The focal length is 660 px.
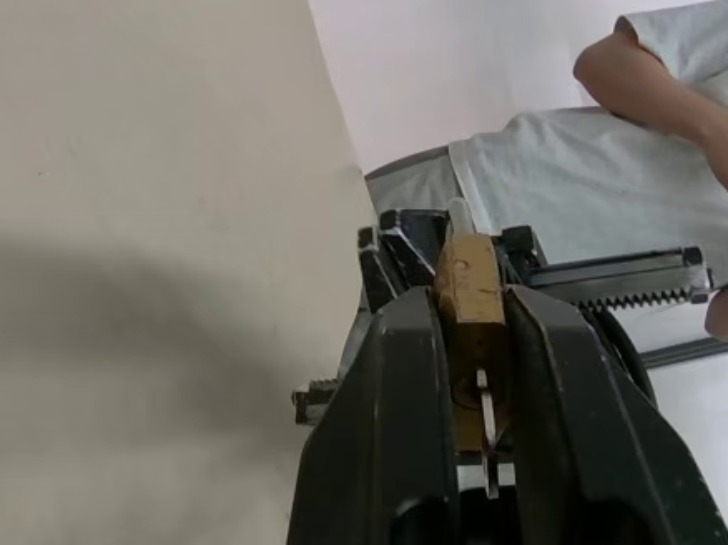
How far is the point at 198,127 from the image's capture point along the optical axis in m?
0.318

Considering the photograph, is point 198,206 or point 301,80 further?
point 301,80

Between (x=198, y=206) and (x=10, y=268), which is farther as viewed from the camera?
(x=198, y=206)

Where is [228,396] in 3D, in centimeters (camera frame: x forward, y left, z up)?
(28.2, 5.7, -5.2)

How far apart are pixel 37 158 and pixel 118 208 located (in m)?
0.039

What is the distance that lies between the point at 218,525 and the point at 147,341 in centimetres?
7.6

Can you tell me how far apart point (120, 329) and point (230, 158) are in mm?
146

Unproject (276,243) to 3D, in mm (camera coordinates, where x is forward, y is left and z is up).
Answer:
(381, 50, 17)

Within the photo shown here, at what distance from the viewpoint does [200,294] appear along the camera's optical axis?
281mm

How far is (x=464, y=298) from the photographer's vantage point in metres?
0.097

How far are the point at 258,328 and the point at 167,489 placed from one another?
0.377ft

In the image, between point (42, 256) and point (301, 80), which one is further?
point (301, 80)

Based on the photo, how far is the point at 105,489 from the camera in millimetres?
197

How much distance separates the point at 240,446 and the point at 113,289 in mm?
94

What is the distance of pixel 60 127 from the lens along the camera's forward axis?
0.216 meters

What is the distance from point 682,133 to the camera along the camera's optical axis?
2.689ft

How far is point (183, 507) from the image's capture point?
0.231 metres

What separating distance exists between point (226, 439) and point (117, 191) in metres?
0.107

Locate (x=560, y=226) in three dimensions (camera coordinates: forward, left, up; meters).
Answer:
(0.865, -0.263, 0.061)

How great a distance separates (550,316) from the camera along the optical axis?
84 millimetres

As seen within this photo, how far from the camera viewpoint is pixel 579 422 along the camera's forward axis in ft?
0.214

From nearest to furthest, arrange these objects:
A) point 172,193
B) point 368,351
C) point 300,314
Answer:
1. point 368,351
2. point 172,193
3. point 300,314

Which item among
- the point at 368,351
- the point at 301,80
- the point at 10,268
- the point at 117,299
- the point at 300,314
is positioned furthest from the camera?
the point at 301,80
